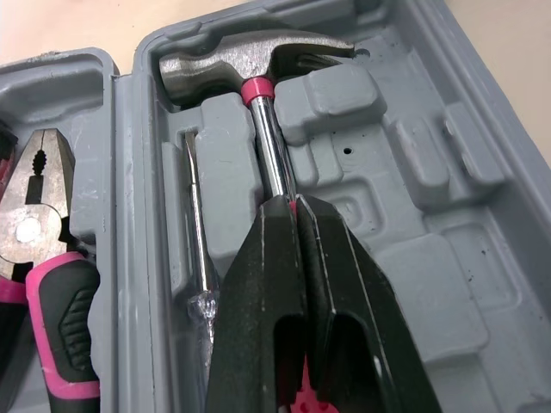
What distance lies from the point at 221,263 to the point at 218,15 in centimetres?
10.1

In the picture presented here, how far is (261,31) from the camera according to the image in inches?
5.21

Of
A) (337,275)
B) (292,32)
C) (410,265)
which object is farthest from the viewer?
(292,32)

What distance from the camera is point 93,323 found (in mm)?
97

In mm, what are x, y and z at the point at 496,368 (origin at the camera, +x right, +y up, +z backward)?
(60, -44, -91)

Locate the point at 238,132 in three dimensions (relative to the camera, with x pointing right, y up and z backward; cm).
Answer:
(-1.3, 2.6, -11.8)

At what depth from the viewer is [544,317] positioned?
0.303ft

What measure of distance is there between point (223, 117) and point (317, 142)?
0.035 meters

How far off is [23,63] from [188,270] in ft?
0.375

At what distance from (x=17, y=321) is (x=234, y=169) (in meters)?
0.086

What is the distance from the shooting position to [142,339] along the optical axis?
92 mm

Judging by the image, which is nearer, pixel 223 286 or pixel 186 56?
pixel 223 286

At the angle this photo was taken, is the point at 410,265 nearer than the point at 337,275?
No

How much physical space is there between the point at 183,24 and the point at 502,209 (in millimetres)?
134

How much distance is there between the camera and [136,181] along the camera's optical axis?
0.367ft

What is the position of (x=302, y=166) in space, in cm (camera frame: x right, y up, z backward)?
(0.9, 1.4, -11.7)

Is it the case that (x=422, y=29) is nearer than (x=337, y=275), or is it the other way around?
(x=337, y=275)

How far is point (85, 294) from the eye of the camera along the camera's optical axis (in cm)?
10.2

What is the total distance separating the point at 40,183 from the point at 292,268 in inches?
4.12

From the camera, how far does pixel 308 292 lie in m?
0.067

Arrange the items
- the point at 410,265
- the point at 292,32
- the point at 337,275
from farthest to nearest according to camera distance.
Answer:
the point at 292,32
the point at 410,265
the point at 337,275

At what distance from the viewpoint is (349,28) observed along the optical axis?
5.69 inches

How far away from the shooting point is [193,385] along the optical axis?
0.094 metres
